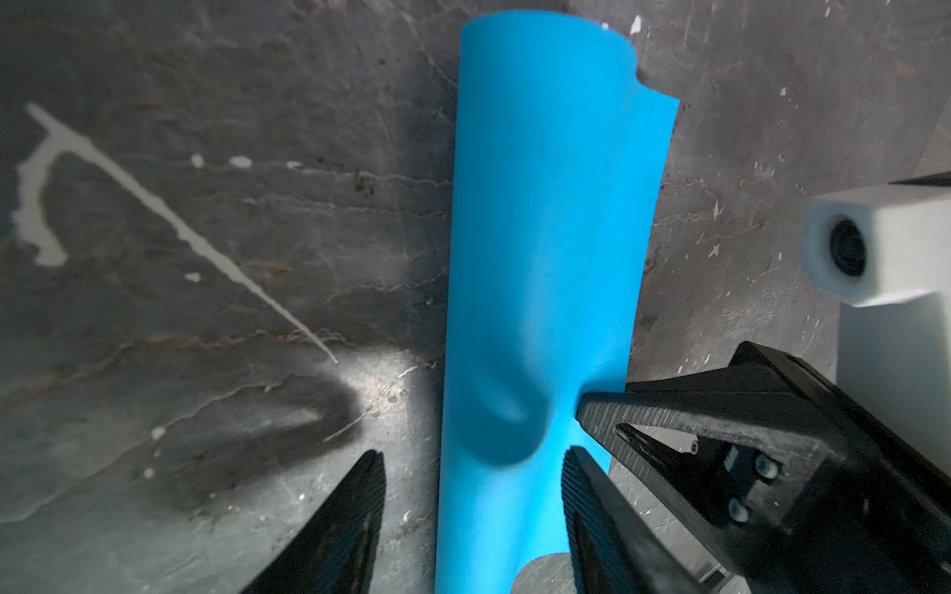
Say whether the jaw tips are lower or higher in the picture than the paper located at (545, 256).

lower

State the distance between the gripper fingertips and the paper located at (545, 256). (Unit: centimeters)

~6.1 cm

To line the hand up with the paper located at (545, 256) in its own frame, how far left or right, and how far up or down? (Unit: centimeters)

1.9 cm to the right; 5.4 cm up

